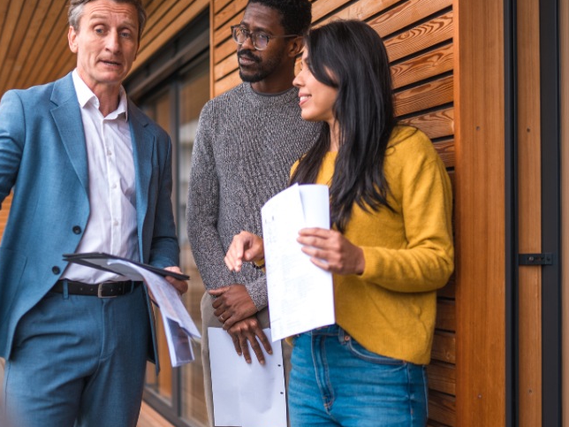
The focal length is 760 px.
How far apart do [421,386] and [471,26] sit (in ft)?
2.94

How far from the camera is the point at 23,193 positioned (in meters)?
1.81

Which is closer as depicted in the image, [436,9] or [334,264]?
[334,264]

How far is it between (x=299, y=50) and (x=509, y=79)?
2.01 feet

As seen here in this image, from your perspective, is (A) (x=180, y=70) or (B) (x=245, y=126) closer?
(B) (x=245, y=126)

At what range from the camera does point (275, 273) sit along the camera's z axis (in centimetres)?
162

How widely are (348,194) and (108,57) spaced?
725 millimetres

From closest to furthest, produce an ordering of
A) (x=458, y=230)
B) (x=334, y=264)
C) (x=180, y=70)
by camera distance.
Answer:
1. (x=334, y=264)
2. (x=458, y=230)
3. (x=180, y=70)

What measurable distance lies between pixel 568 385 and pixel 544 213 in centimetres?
43

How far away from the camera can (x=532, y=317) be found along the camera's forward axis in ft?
6.46

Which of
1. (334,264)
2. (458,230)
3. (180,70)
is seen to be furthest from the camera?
(180,70)

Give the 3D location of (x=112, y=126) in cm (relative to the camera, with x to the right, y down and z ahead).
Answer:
(-46, -23, 199)

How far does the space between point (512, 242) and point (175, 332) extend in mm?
866

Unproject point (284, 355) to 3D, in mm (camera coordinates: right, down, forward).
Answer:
(-2, 396, 2122)

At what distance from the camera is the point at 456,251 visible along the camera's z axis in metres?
1.92

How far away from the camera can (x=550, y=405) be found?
1.95m

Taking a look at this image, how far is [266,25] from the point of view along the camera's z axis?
7.11 feet

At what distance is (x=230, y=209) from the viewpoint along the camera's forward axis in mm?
2219

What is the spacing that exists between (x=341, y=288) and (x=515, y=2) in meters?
0.90

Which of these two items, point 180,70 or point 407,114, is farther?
point 180,70

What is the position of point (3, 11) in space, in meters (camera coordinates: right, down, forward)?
(-2.00, -1.44, 5.29)

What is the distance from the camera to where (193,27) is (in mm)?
4393

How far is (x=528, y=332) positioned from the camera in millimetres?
1970
